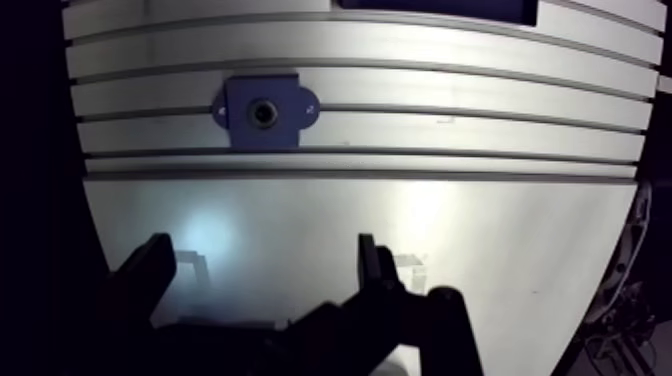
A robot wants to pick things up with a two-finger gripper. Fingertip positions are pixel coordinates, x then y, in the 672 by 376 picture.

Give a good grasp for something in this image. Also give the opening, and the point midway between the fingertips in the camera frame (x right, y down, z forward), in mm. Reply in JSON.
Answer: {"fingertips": [[267, 69], [268, 149]], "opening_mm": 90, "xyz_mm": [-69, -95, 403]}

